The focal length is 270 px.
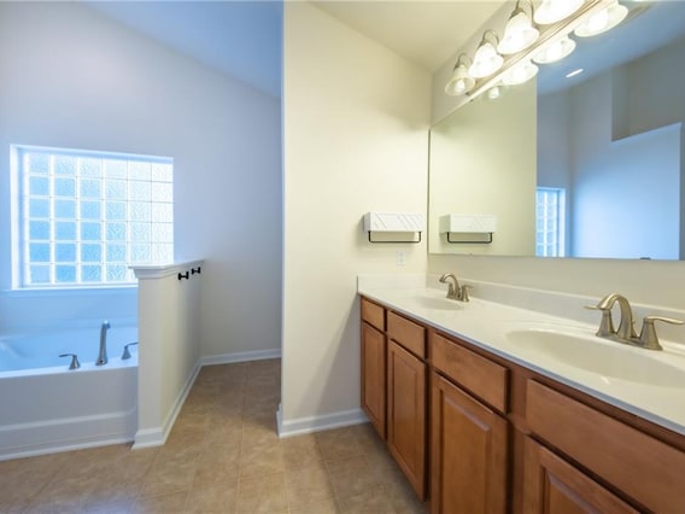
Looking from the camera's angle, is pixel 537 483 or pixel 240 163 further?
pixel 240 163

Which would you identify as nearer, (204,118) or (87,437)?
(87,437)

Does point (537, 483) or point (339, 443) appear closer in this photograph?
point (537, 483)

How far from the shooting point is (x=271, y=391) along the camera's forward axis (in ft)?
7.22

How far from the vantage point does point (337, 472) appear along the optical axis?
1398 millimetres

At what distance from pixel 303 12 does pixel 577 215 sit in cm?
183

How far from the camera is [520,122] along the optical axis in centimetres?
141

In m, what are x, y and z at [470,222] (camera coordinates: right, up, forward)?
(0.77, 0.21, 1.69)

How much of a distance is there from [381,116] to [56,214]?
3074 millimetres

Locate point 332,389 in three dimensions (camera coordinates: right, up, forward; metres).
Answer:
(-0.07, -0.87, 1.78)

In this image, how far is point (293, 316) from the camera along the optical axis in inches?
66.4

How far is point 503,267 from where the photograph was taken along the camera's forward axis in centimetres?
147

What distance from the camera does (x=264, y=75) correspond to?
8.38 ft

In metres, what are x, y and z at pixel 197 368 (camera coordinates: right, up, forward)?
(-1.39, -1.06, 2.52)

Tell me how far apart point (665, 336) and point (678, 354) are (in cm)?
11

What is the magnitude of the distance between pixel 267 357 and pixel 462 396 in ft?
7.84

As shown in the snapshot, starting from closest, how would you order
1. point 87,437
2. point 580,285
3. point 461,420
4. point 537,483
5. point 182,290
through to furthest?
1. point 537,483
2. point 461,420
3. point 580,285
4. point 87,437
5. point 182,290

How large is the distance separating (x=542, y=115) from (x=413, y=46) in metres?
0.96

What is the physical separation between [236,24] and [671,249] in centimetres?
284

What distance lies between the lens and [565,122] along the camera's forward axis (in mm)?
1217

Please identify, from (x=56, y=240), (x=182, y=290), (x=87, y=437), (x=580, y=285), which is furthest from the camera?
(x=56, y=240)

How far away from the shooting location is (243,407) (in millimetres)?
1958

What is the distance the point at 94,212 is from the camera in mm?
2535
